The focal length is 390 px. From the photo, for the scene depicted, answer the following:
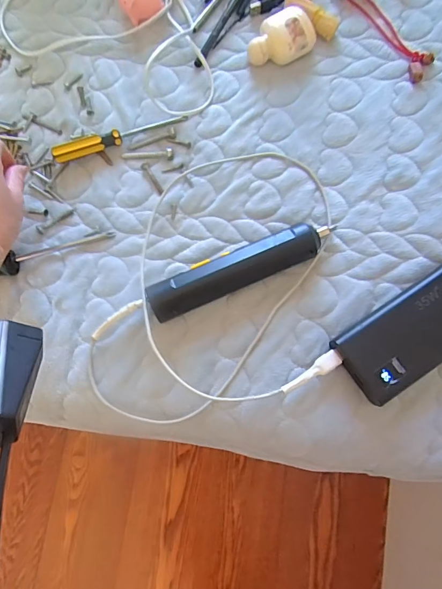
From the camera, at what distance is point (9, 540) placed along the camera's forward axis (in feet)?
2.284

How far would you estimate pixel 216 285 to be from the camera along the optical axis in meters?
0.342

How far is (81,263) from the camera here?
0.377m

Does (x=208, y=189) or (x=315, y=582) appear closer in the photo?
(x=208, y=189)

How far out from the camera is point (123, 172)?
399 millimetres

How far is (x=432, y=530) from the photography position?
1.984 ft

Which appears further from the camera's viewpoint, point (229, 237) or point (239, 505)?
point (239, 505)

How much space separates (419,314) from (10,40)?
0.521 m

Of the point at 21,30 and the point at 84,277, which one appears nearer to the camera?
the point at 84,277

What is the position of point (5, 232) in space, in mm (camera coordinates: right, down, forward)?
(-167, -48, 301)

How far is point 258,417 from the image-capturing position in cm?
34.1

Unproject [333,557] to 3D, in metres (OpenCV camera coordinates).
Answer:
(0.213, 0.498, 0.735)

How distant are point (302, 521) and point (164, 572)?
27.3cm

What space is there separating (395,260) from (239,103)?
0.229 metres

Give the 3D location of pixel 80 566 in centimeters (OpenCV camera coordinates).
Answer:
(-26.0, 50.2, 71.6)

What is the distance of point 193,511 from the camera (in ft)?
2.437

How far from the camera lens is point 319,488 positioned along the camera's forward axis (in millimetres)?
755

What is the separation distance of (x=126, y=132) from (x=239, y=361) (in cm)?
26.5

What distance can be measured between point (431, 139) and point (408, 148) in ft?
0.084

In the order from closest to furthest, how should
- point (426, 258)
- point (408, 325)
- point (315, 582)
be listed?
point (408, 325) < point (426, 258) < point (315, 582)

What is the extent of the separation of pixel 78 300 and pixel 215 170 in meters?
0.187

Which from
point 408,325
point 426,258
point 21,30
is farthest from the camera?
point 21,30

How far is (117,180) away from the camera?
1.305 feet
